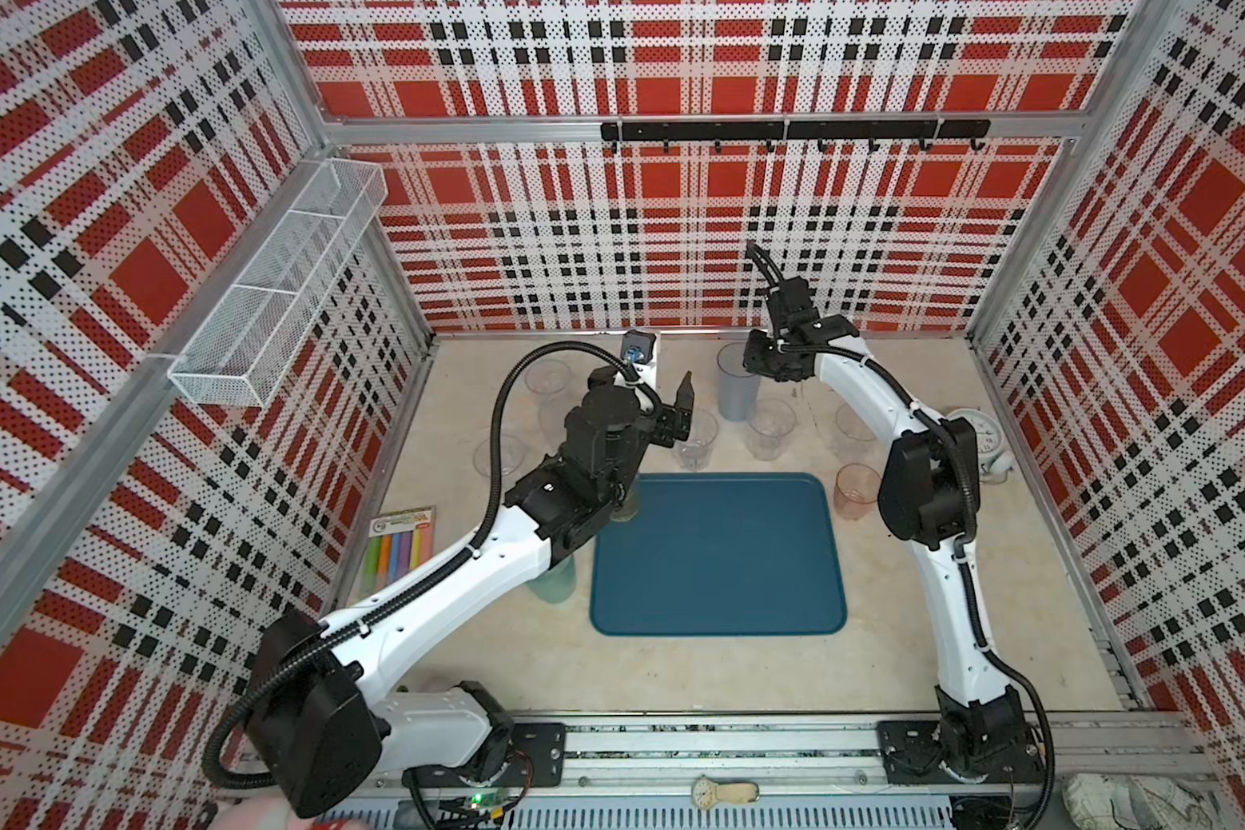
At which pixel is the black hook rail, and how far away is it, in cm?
(922, 130), 90.3 cm
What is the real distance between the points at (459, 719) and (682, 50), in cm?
89.0
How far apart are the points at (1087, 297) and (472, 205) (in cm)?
104.9
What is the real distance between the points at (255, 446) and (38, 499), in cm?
27.5
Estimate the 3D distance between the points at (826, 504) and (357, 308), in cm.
88.9
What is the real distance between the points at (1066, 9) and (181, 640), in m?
1.371
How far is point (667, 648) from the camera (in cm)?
84.0
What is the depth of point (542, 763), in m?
0.740
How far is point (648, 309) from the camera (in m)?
1.265
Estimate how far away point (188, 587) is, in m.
0.677
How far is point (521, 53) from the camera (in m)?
0.843
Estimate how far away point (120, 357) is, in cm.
59.8
